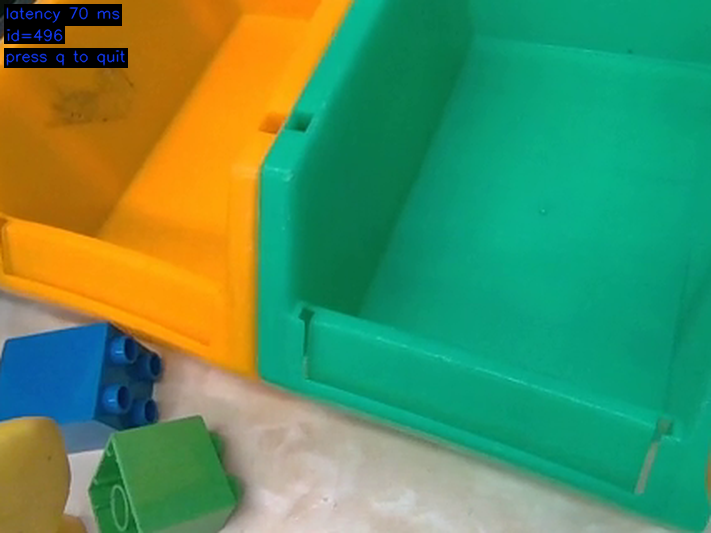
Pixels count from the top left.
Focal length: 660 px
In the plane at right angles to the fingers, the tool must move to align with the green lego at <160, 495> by 63 millimetres to the left and 81 millimetres down.
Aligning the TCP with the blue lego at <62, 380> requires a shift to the left.
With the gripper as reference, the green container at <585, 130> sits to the right.
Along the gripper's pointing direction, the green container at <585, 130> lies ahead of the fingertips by 164 millimetres.
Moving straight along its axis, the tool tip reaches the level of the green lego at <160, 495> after 60 millimetres.
